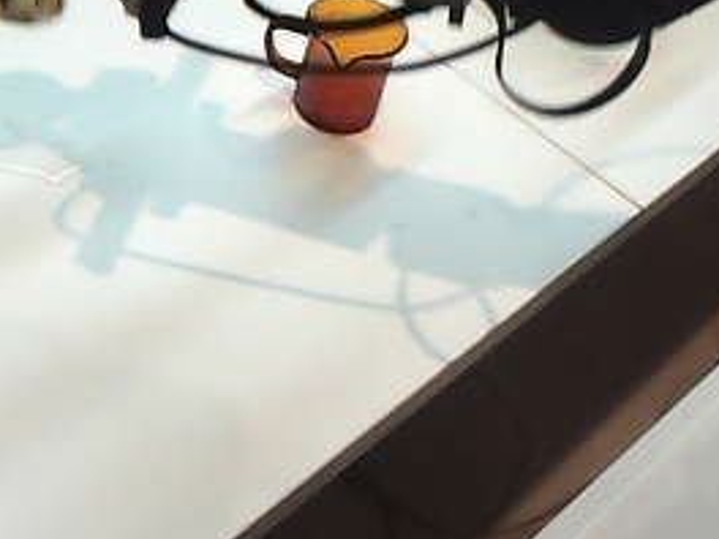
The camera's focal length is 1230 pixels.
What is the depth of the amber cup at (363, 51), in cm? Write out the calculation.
Physical size: about 7.0 cm
Edge pixels: (296, 88), (404, 30)
Apparent size = sqrt((404 - 296)^2 + (88 - 30)^2) = 123 px
Depth = focal length * physical size / apparent size = 1230 * 7.0 / 123 = 70.0 cm
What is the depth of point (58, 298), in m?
0.584
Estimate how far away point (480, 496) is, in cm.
141.5
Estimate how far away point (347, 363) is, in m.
0.593
